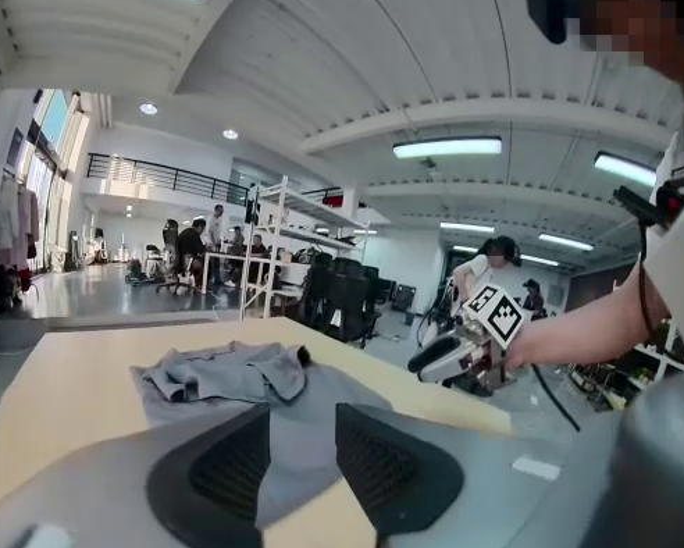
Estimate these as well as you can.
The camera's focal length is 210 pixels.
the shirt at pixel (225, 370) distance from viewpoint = 33.6 cm.
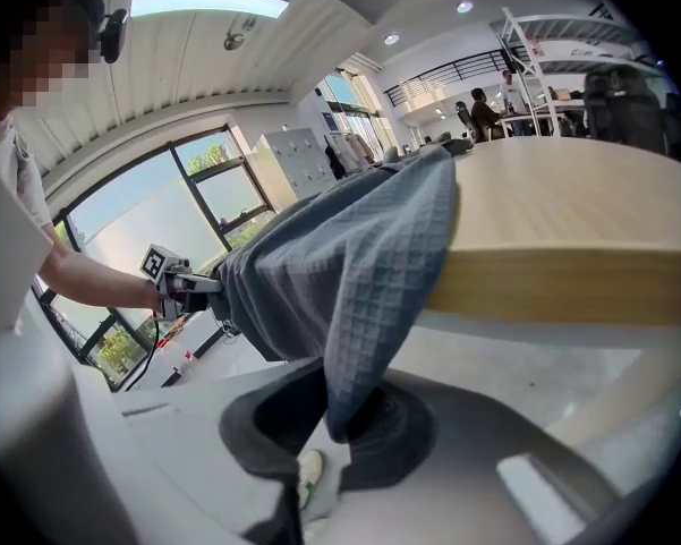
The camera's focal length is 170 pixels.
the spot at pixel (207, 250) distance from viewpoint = 194.3 cm.
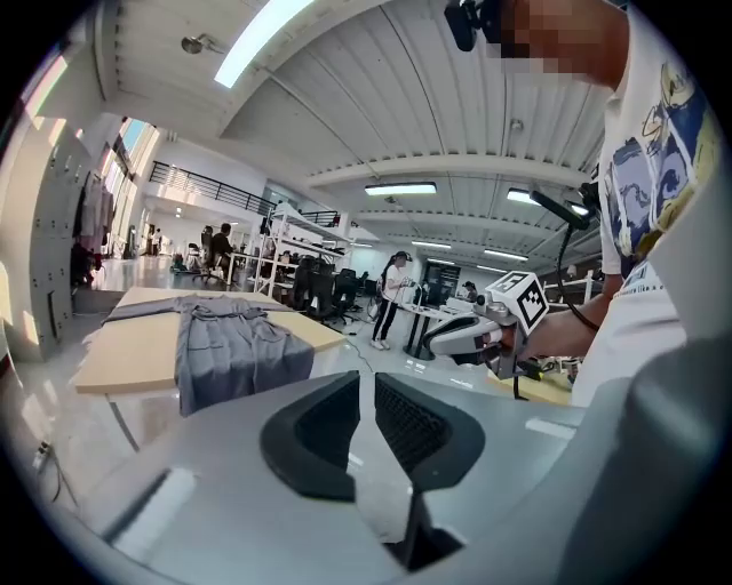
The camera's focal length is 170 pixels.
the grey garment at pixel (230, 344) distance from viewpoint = 49.0 cm.
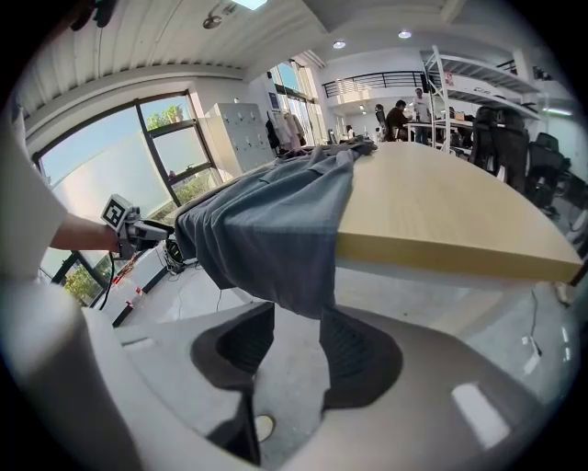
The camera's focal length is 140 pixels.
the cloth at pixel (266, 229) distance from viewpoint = 12.2 cm.
